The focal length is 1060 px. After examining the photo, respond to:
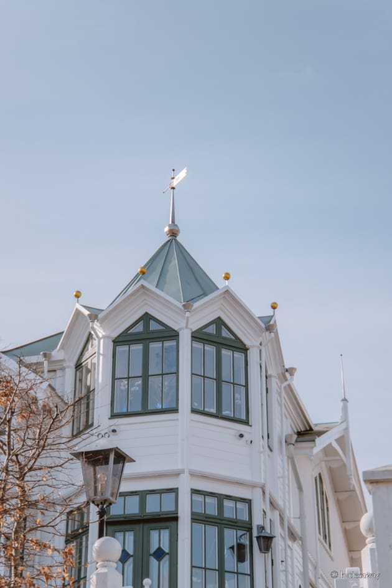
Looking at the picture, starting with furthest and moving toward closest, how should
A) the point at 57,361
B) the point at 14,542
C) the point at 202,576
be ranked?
the point at 57,361
the point at 202,576
the point at 14,542

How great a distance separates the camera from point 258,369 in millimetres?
20734

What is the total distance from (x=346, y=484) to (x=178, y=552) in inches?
430

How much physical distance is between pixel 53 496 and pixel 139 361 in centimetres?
304

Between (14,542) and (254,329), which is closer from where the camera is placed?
(14,542)

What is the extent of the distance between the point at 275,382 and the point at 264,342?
44.3 inches

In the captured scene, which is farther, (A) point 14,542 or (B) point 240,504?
(B) point 240,504

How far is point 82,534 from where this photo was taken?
19.3m

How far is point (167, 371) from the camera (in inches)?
779

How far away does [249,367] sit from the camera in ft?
67.8

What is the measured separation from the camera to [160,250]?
890 inches

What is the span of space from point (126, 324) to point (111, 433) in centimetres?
217

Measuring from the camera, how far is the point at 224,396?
20125 mm

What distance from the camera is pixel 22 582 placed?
11.8m

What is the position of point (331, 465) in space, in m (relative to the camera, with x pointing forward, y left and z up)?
(26.62, -3.42, -4.31)

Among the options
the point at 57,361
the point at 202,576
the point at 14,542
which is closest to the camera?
the point at 14,542

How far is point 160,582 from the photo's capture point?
1809 cm

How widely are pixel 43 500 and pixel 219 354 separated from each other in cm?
816

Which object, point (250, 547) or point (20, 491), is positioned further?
point (250, 547)

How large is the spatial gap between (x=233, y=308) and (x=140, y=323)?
6.04ft

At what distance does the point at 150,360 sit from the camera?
19953 millimetres

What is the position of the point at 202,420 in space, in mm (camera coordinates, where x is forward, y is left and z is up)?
(19484, -120, -2326)

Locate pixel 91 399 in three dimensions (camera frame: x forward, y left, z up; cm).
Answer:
(2008, 199, -201)
